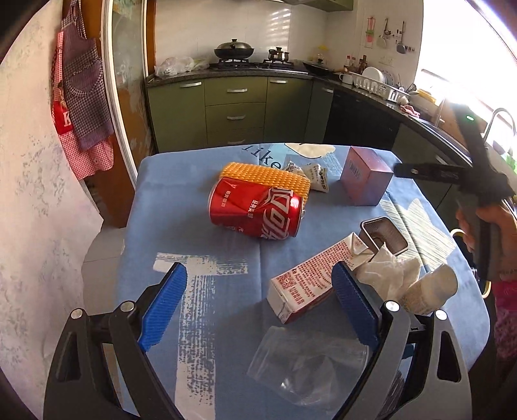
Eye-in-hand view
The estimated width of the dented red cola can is 66 millimetres.
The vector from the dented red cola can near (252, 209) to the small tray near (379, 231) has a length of 204 millimetres.
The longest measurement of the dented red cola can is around 109 millimetres.
